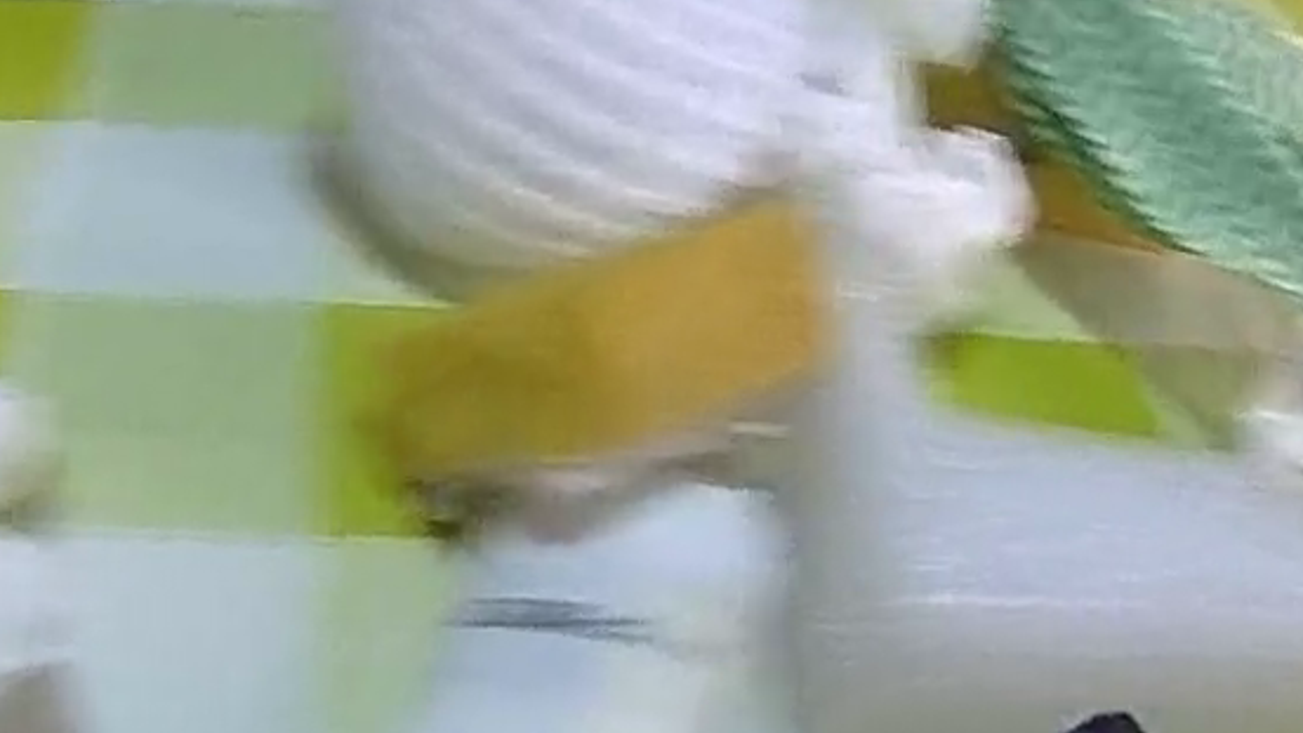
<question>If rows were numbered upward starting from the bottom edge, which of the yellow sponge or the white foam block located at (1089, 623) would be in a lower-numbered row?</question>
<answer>the white foam block</answer>
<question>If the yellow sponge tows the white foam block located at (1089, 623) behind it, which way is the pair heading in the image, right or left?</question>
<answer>left</answer>
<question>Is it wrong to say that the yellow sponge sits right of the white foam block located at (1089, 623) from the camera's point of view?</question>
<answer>yes</answer>
